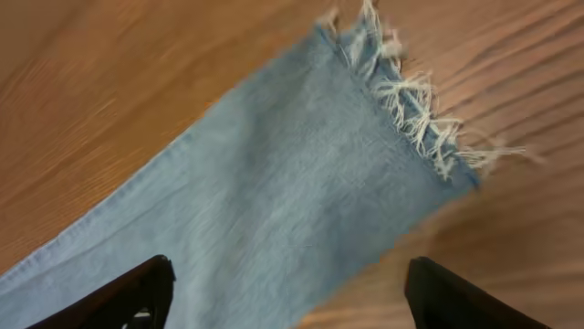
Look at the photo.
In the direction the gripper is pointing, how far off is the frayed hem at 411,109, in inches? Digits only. 4.2
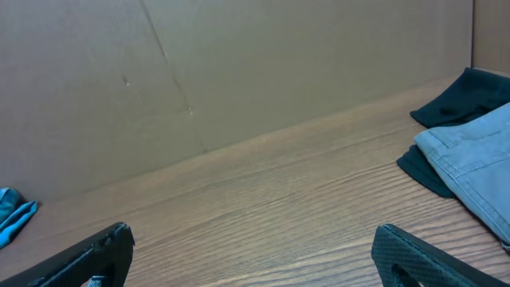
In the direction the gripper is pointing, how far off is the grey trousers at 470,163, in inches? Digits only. 7.9
